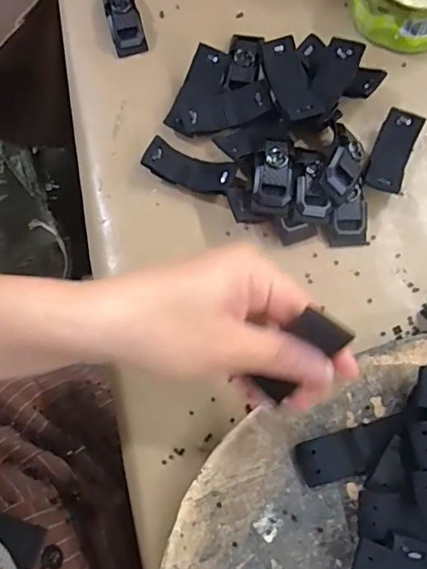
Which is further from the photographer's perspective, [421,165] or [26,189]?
[26,189]

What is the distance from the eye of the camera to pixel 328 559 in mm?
279

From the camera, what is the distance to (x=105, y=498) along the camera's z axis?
0.369 m

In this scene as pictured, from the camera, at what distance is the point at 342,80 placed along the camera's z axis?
14.84 inches

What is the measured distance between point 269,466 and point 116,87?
0.984 feet

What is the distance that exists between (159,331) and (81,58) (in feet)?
0.958

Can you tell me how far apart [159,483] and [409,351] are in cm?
17.3

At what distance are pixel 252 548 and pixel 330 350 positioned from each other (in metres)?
0.128

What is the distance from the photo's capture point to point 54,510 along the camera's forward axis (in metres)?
0.341

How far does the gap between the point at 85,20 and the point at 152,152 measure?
0.149 metres

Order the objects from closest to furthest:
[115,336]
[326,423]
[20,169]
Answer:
[115,336]
[326,423]
[20,169]

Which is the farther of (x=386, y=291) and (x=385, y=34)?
(x=385, y=34)

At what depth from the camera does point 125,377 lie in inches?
12.45

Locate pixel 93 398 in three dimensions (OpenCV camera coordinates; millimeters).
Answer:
(-109, 103, 438)

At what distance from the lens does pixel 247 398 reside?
319mm

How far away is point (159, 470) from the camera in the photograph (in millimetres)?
303

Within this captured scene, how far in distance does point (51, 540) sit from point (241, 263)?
0.233 metres

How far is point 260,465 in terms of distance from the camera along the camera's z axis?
0.962 feet

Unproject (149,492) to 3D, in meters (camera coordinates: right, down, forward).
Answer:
(-0.040, 0.127, 0.297)

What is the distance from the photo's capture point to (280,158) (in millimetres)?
343

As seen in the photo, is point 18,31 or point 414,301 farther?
point 18,31

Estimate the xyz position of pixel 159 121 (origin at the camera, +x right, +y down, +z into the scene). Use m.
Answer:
(-0.042, -0.120, 0.375)

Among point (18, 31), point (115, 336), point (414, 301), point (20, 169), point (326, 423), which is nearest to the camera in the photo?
point (115, 336)
